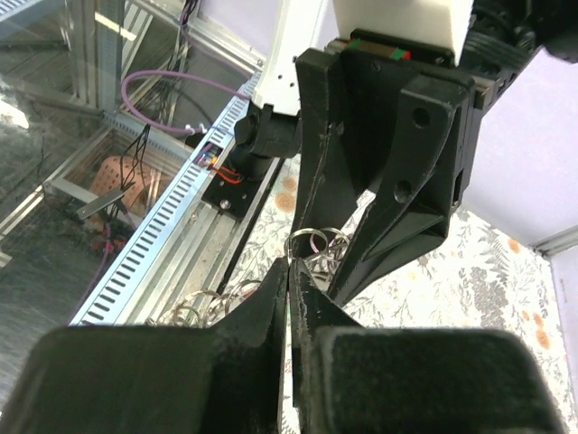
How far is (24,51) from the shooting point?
0.51 meters

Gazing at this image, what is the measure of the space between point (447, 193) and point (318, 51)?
88 millimetres

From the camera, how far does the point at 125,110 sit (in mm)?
541

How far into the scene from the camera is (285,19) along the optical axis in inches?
15.76

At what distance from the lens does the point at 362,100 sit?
164 mm

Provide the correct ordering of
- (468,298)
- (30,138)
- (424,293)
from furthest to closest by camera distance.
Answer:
1. (468,298)
2. (424,293)
3. (30,138)

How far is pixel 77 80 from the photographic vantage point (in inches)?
20.82

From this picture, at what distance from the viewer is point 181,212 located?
0.50 m

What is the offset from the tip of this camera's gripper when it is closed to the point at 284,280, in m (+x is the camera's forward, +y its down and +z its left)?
(-0.033, 0.001, 0.002)

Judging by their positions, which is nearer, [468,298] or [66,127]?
[66,127]

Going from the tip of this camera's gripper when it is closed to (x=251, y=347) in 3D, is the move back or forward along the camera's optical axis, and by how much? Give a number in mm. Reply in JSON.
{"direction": "back", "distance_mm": 106}

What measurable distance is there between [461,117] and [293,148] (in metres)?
0.37

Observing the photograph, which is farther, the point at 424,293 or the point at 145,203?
the point at 424,293

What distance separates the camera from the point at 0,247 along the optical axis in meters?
0.39

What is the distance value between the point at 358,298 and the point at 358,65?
0.46 meters

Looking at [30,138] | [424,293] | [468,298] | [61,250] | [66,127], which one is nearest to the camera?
[61,250]

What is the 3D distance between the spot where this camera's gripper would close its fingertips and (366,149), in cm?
8.2

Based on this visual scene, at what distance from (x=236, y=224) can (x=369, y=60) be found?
1.348 ft

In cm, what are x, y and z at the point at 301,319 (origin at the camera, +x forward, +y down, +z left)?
(8.5, 2.4, -0.2)

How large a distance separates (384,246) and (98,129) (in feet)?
1.59

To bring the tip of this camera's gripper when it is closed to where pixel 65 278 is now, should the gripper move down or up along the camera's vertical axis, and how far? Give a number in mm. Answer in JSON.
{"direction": "down", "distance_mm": 47}

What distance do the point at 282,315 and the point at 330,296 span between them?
9.4 cm

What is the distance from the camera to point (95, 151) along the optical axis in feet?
1.60

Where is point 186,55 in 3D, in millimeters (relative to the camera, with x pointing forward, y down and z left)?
(667, -314, 201)

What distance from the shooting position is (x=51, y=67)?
520 mm

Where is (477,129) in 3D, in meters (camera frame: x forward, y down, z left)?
(0.155, -0.040, -0.082)

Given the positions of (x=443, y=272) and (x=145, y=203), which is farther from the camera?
(x=443, y=272)
